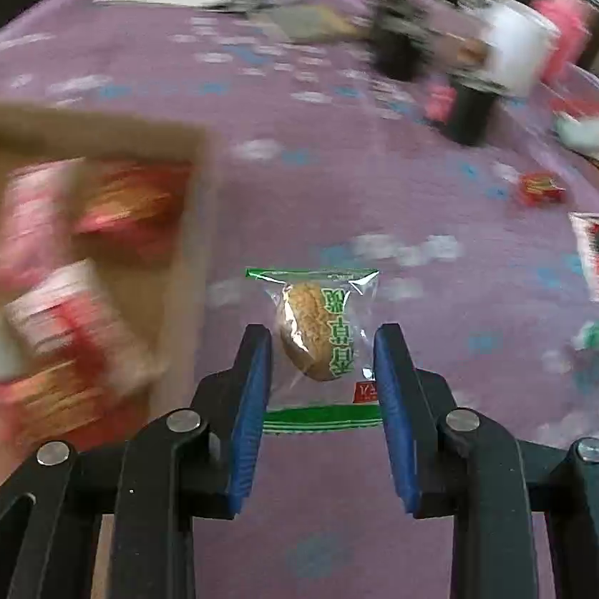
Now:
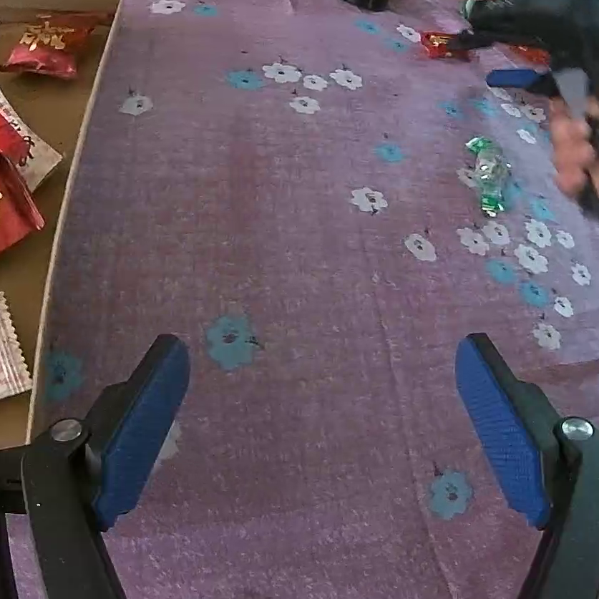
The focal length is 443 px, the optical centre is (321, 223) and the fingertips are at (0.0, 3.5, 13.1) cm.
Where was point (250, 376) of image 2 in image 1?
[328, 589]
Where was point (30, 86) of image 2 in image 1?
[112, 254]
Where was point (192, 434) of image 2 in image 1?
out of view
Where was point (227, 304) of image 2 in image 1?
[313, 526]
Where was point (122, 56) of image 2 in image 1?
[209, 221]
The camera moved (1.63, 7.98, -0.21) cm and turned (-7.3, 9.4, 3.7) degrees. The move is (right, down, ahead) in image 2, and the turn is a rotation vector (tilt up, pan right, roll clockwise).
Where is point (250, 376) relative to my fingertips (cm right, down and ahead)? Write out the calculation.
In image 1: (328, 589)
Lens distortion: too large to triangulate
Depth by eye: about 16.3 cm
Right of the camera: about -2.7 cm
Down from the camera: about 5.9 cm
Offset = (right, down, depth) - fingertips = (-2.7, 5.9, 16.3) - (0.0, 3.5, 13.1) = (-2.7, 2.4, 3.2) cm
Between the fingers? no
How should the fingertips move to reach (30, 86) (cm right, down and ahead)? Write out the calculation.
In image 1: (112, 254)
Lens distortion: too large to triangulate
Depth by eye: about 20.7 cm
Right of the camera: about -16.9 cm
Down from the camera: about -8.0 cm
Offset = (right, down, depth) - fingertips = (-16.9, -8.0, 20.7) - (0.0, 3.5, 13.1) = (-16.9, -11.5, 7.6) cm
Between the fingers? no
